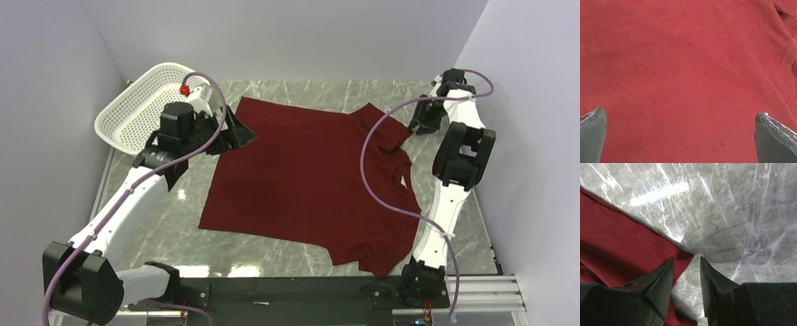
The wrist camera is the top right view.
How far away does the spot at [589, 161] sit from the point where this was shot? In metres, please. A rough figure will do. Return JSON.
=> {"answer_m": 0.13}
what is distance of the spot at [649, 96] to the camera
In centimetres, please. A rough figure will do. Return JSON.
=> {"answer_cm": 38}
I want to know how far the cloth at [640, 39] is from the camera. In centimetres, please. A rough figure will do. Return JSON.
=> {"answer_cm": 39}
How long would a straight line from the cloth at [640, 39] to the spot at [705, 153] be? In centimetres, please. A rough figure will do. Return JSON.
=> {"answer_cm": 19}
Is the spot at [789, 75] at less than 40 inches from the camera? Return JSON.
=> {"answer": true}
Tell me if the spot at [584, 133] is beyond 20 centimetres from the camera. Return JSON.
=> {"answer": false}
